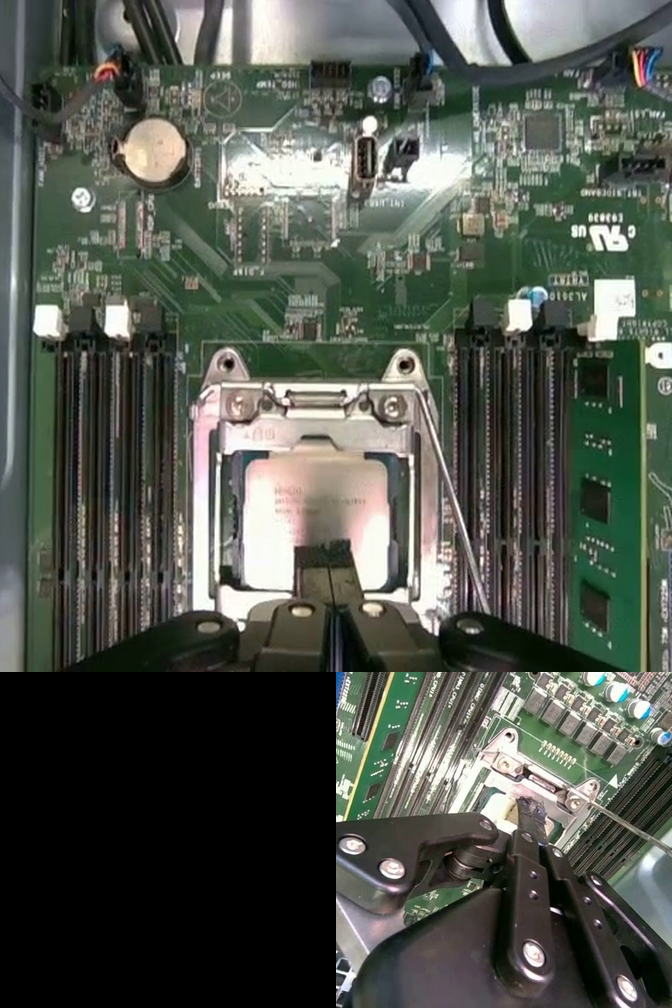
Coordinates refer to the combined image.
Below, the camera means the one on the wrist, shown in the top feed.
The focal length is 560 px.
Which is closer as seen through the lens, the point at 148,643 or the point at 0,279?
the point at 148,643

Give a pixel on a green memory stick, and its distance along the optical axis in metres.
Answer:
[590, 503], 0.164 metres

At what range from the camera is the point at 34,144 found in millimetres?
172

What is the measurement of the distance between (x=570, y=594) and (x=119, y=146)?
19.3 cm

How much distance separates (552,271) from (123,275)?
0.444ft

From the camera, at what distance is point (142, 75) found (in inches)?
6.82

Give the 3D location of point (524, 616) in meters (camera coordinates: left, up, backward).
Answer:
(-0.057, -0.086, -0.174)

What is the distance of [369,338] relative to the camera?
0.580 feet

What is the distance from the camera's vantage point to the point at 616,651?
154mm

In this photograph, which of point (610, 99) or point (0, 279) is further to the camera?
point (610, 99)

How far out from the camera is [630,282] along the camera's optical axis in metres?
0.183

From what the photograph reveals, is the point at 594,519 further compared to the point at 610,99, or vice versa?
the point at 610,99

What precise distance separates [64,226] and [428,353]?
122mm

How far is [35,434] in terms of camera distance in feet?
0.545

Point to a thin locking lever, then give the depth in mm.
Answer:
(457, 512), 174 mm

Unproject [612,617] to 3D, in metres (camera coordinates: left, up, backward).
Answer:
(-0.074, -0.076, -0.156)

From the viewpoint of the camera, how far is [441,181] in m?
0.180

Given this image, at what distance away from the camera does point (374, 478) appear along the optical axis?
0.550 feet

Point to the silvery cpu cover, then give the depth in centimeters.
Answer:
(358, 493), 16.7 centimeters

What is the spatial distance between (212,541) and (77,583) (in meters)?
0.044
